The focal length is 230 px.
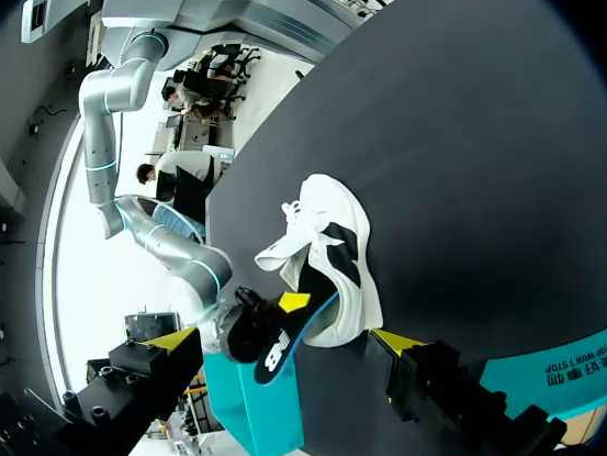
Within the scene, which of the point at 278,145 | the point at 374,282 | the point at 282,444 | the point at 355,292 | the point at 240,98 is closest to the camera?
the point at 355,292

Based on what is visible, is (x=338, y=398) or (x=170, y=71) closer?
(x=338, y=398)

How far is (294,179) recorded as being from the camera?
533 mm

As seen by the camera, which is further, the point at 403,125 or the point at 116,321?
the point at 116,321

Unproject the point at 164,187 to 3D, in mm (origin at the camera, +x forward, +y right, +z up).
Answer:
(1537, -1061, 333)

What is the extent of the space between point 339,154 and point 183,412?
10.766ft

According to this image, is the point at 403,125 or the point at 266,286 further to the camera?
the point at 266,286

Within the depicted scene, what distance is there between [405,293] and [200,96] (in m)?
3.47

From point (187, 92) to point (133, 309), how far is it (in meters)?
3.02

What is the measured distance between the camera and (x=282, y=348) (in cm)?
24.8

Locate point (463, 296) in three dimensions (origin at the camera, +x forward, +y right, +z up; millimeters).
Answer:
(233, 205, -80)

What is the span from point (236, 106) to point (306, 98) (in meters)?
3.35

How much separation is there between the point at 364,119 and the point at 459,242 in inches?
10.37

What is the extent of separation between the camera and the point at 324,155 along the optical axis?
0.46 metres

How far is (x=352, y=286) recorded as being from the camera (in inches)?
12.01

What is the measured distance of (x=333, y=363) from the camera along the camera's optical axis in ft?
1.27

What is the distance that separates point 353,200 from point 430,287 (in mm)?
181

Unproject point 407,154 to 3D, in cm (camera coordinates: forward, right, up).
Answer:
(31.4, 15.8, 11.2)

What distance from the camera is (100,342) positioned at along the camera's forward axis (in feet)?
5.91

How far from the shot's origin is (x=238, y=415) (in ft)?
1.86

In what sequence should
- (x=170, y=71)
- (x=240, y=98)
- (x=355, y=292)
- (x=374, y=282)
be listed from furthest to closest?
(x=170, y=71), (x=240, y=98), (x=374, y=282), (x=355, y=292)

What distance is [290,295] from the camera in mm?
316

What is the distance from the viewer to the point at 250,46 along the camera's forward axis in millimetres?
3064
